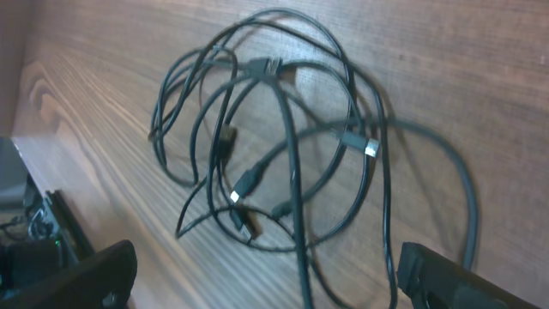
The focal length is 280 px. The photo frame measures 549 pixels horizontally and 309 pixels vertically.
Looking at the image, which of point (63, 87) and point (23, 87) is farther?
point (23, 87)

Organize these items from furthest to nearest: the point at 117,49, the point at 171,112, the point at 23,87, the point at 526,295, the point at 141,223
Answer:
1. the point at 23,87
2. the point at 117,49
3. the point at 141,223
4. the point at 171,112
5. the point at 526,295

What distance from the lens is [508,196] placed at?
137 mm

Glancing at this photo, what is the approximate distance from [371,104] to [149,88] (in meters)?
0.270

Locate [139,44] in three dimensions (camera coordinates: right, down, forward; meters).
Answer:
(-0.171, -0.142, 0.357)

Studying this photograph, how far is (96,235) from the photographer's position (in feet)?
1.340

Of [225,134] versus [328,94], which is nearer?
[328,94]

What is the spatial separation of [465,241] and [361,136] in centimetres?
7.9

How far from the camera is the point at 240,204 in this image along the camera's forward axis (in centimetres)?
24.1

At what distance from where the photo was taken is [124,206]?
1.186 feet

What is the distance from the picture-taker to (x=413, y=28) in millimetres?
166

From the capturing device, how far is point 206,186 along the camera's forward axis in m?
0.267

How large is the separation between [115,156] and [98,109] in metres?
0.096

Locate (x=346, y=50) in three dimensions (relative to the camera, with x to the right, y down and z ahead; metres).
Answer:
(0.052, -0.071, 0.191)

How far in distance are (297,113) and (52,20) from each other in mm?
651

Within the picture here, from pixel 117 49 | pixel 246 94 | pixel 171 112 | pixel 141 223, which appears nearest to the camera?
pixel 246 94

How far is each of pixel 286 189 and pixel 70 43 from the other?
1.756ft

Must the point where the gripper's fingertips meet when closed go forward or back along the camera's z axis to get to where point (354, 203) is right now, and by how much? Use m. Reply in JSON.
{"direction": "forward", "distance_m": 0.086}

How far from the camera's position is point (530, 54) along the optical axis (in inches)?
5.30

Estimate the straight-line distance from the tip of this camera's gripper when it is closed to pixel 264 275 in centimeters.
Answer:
14.4

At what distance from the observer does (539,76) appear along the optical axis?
0.435 feet

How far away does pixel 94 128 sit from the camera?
1.404 feet

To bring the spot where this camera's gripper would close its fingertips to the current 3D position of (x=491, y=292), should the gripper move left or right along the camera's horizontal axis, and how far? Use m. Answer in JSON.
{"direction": "right", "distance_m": 0.049}

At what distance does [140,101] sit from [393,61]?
0.981ft

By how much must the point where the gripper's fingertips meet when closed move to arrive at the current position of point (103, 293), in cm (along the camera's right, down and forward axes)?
(-4.7, 0.5, -1.7)

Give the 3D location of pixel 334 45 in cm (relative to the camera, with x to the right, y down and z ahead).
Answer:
(4.4, -7.6, 19.6)

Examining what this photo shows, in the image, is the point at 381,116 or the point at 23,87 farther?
the point at 23,87
